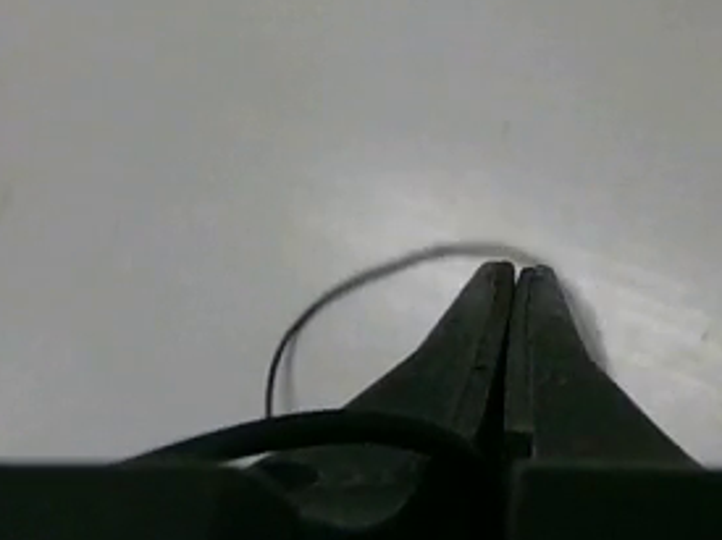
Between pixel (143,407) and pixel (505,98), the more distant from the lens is pixel (143,407).
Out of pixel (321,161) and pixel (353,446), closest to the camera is pixel (353,446).
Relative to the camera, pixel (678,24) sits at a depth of 13.2 in.
